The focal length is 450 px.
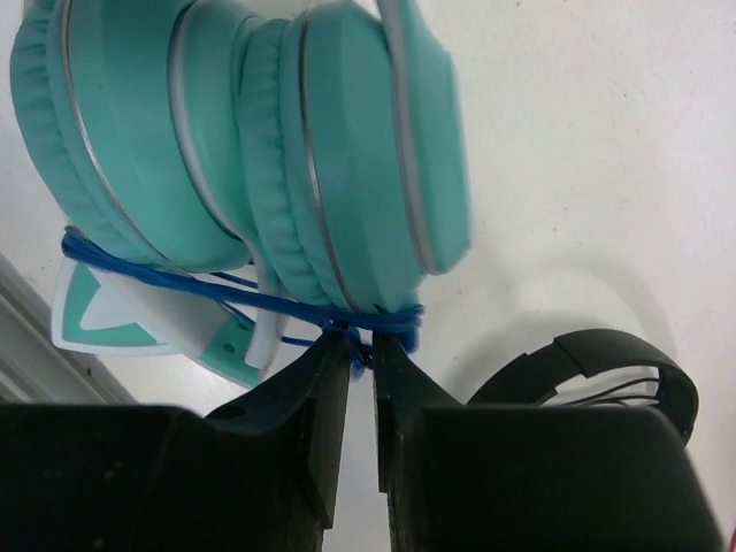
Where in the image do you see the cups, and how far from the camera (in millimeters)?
(346,151), 99 millimeters

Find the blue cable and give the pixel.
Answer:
(231, 289)

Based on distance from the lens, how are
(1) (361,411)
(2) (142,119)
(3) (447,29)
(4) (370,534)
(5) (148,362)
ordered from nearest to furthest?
(2) (142,119) → (3) (447,29) → (5) (148,362) → (1) (361,411) → (4) (370,534)

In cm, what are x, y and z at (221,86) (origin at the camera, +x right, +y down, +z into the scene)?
(-3.6, -4.3, 10.3)

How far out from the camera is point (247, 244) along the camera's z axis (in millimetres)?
119

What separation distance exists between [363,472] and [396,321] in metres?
0.184

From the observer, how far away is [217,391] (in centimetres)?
23.7

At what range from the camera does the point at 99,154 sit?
98 millimetres

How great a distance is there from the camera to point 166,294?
144mm

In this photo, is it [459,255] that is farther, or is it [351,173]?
[459,255]

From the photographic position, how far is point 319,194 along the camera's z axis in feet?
0.332

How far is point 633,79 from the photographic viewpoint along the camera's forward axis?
8.68 inches

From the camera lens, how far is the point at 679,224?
0.253 m

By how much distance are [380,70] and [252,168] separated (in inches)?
1.45

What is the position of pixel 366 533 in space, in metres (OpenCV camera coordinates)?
(-0.008, 0.168, 0.290)

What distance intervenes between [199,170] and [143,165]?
0.040 ft

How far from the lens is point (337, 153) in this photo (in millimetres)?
99

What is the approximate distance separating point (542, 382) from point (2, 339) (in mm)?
252

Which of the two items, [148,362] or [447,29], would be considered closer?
[447,29]
